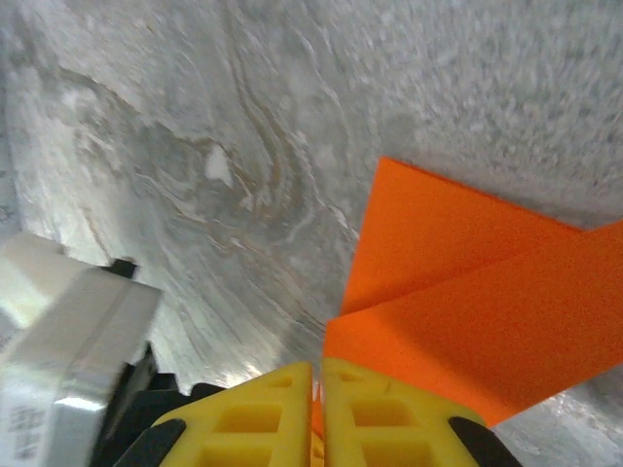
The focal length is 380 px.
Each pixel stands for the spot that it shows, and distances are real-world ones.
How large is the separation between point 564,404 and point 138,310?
113 millimetres

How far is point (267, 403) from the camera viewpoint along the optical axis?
0.232 ft

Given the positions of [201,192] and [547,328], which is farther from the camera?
[201,192]

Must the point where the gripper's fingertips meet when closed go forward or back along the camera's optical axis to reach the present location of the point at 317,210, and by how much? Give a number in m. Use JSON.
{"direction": "forward", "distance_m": 0.047}

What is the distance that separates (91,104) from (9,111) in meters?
0.329

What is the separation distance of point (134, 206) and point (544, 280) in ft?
0.811

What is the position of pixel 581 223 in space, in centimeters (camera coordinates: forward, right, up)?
(8.5, 6.1, 0.2)

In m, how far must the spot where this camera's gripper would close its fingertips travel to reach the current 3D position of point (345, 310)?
0.046

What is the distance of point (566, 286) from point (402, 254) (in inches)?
1.73

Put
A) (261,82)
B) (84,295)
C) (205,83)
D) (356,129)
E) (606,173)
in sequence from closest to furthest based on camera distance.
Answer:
(606,173), (84,295), (356,129), (261,82), (205,83)

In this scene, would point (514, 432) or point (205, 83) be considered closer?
point (514, 432)

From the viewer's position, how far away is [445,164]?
0.343 ft

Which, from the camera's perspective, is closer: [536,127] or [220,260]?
[536,127]

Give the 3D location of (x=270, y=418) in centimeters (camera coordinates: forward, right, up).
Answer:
(7.2, -0.8, -3.5)

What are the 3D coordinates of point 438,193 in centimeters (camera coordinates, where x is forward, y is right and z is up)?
(10.5, 3.5, 1.1)

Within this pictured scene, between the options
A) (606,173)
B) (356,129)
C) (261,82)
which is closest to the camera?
(606,173)

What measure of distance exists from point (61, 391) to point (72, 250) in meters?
0.362

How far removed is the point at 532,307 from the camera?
88 millimetres

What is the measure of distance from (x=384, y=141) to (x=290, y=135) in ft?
0.138

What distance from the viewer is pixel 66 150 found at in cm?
35.1

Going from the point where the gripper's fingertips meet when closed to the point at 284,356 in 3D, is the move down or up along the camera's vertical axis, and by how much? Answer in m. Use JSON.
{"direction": "down", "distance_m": 0.019}

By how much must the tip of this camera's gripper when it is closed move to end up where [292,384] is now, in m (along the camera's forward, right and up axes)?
(-0.016, -0.005, 0.005)

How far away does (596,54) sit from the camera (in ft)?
0.257

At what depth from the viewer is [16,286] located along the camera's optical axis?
4.02 inches

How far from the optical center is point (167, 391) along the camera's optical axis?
14.9cm

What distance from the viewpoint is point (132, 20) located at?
21.9 centimetres

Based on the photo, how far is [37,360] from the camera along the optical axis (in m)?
0.083
